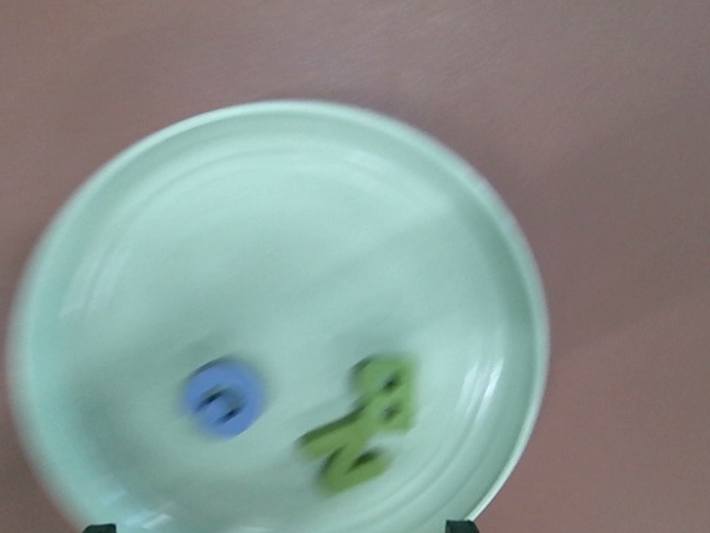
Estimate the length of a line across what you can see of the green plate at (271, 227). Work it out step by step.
Real size: about 19.8 cm
Edge pixels: (78, 192), (482, 509)
Size in the image = sqrt((482 - 78)^2 + (509 - 192)^2) = 514 px
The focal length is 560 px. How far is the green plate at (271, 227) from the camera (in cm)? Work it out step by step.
Distance = focal length * real size / size in the image = 560 * 19.8 / 514 = 21.6 cm
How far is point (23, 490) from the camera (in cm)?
23.9
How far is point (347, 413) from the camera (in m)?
0.24
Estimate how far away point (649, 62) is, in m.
0.21
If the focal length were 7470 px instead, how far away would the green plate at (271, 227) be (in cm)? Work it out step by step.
Distance = focal length * real size / size in the image = 7470 * 19.8 / 514 = 287.8 cm
